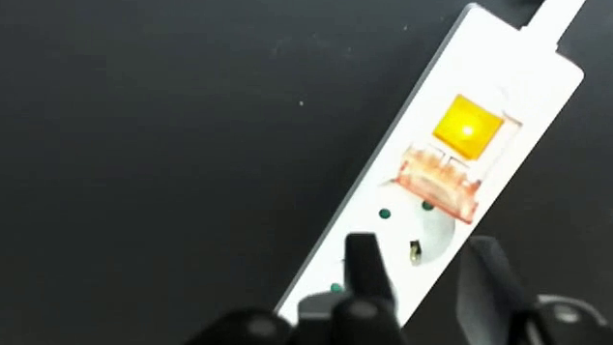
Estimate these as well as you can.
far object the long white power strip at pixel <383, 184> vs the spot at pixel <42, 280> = spot at pixel <42, 280>
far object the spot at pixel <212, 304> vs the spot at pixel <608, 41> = spot at pixel <212, 304>
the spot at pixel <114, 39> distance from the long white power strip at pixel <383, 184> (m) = 0.14
